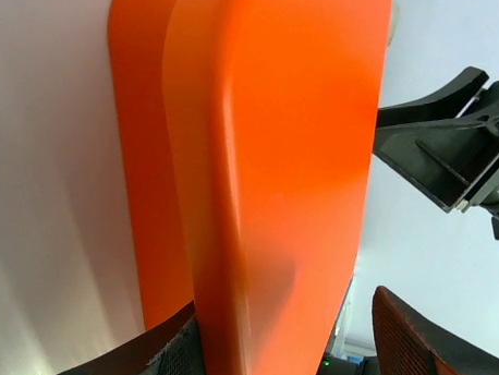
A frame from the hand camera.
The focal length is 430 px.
Are the gripper fingertips closer than 0.063 m to the orange tray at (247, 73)? Write 1 for yes and 0 for no.
Answer: 0
